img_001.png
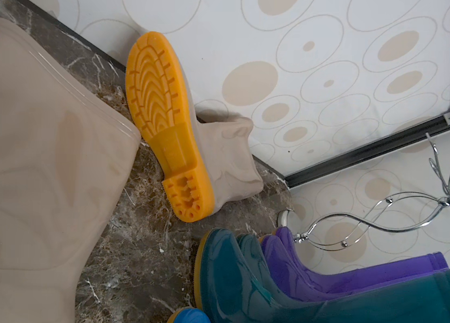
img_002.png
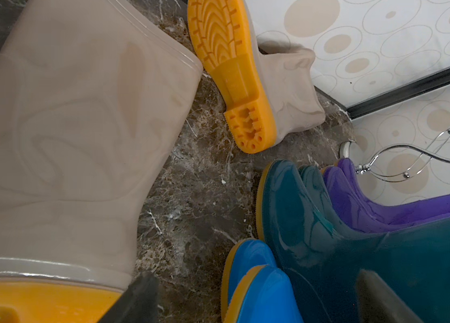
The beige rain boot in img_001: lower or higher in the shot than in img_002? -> lower
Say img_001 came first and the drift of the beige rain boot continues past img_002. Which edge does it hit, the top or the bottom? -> the top
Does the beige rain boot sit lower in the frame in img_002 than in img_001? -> no
